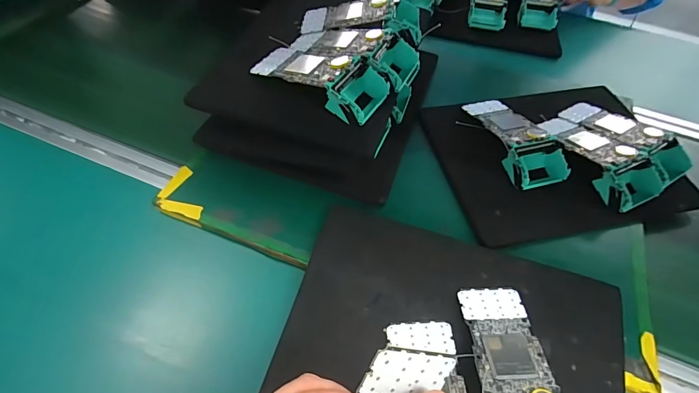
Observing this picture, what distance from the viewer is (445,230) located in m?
0.465

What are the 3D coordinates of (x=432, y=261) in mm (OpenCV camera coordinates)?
(96, 74, 430)

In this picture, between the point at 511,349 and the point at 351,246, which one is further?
the point at 351,246

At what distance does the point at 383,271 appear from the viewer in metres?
0.426

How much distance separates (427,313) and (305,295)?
0.435 feet

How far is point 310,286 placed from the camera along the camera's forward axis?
413mm

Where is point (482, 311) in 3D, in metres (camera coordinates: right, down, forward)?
(0.140, 0.120, 0.392)

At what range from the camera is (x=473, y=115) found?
57.2 centimetres

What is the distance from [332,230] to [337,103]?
14.9cm

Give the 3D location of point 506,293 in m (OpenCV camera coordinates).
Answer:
(0.171, 0.106, 0.407)

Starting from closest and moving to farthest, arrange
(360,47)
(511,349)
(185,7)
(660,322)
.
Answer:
1. (511,349)
2. (360,47)
3. (660,322)
4. (185,7)

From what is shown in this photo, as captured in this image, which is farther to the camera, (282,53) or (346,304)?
(282,53)

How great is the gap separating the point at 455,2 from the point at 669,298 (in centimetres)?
65.5

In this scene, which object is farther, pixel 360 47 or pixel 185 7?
pixel 185 7

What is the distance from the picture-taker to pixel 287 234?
1.521 ft

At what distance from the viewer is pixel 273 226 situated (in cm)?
47.1

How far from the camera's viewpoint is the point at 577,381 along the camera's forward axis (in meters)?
0.372

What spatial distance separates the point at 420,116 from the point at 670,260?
1.539ft

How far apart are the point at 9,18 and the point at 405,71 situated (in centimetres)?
76.1

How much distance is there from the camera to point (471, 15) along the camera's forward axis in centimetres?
76.4

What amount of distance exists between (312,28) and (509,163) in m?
0.344

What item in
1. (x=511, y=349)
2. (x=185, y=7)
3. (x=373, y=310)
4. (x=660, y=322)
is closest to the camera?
(x=511, y=349)

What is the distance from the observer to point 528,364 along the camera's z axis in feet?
1.144
